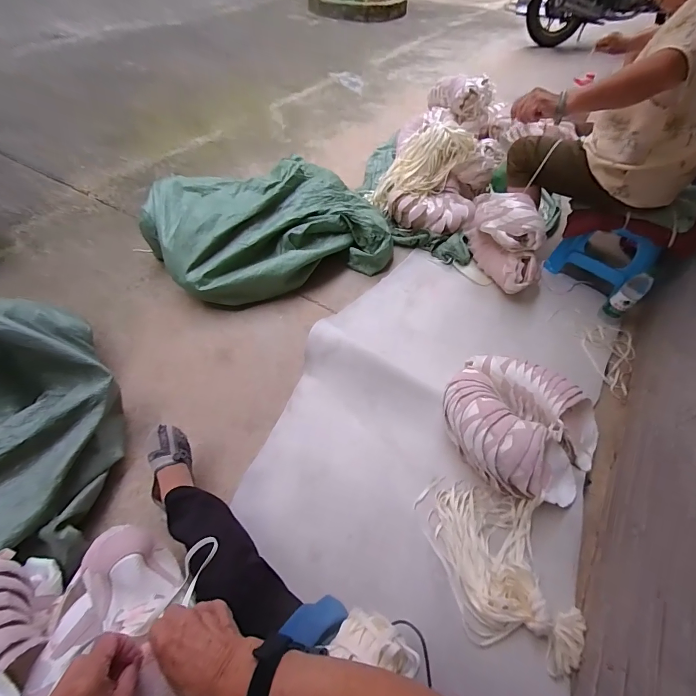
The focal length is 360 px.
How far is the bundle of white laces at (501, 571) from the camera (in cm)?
77.3
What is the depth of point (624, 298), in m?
1.151
